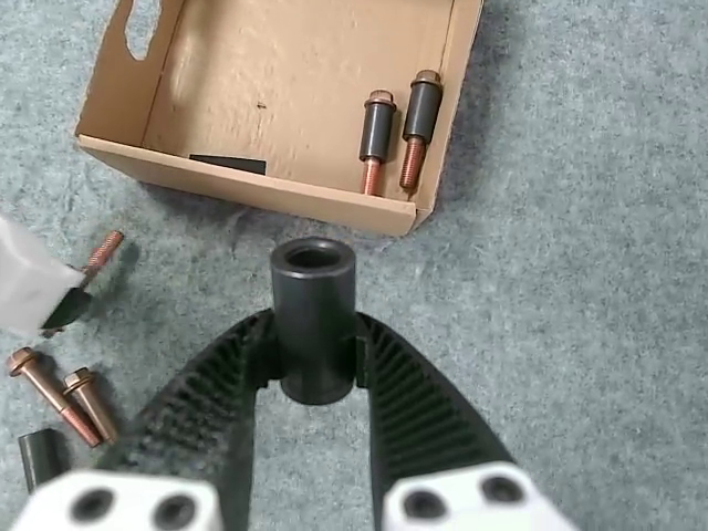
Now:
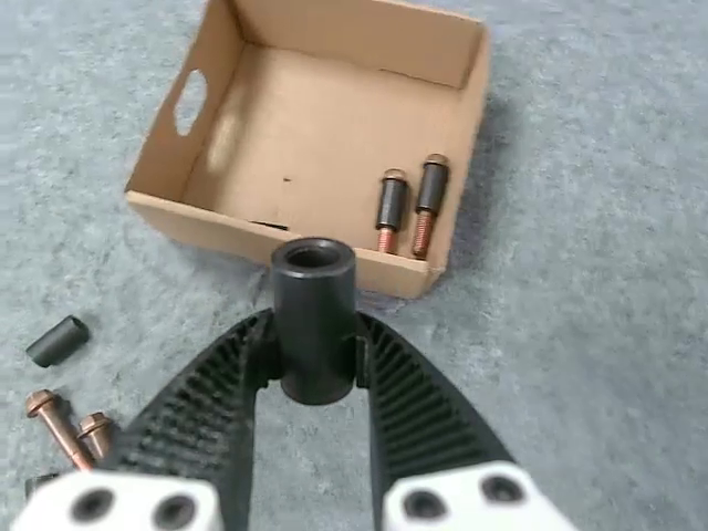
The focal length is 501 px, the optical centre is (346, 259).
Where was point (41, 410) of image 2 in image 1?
[24, 369]
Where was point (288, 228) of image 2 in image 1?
[265, 163]
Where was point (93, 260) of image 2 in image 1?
[58, 207]
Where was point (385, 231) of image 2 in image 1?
[371, 163]
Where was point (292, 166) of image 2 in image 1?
[266, 90]
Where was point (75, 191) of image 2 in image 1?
[29, 130]
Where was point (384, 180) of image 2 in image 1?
[369, 104]
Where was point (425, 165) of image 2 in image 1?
[414, 84]
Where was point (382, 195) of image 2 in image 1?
[367, 121]
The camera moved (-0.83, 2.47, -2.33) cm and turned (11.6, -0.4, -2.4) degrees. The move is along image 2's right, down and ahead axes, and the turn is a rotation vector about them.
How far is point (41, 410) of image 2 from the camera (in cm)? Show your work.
Match in image 1: (24, 369)
Lens distortion: small
Corrected for the turn = (24, 369) rotated by (-11.6, 0.4, 2.4) degrees = (1, 466)
Disparity in y = 466 - 410 = 56 px
Pixels from centre = 466 - 259 = 207 px
Depth = (focal length × move down - pixels from centre × move ahead) / disparity = (501 × 2.47 - 207 × (-2.33)) / 56 = (1237.47 - (-482.31)) / 56 = 1719.78 / 56 = 30.7 cm
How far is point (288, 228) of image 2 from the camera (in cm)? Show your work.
Match in image 1: (265, 163)
Lens distortion: small
Corrected for the turn = (265, 163) rotated by (-11.6, 0.4, 2.4) degrees = (272, 262)
Disparity in y = 262 - 228 = 34 px
Pixels from centre = 262 - 259 = 3 px
Depth = (focal length × move down - pixels from centre × move ahead) / disparity = (501 × 2.47 - 3 × (-2.33)) / 34 = (1237.47 - (-6.99)) / 34 = 1244.46 / 34 = 36.6 cm
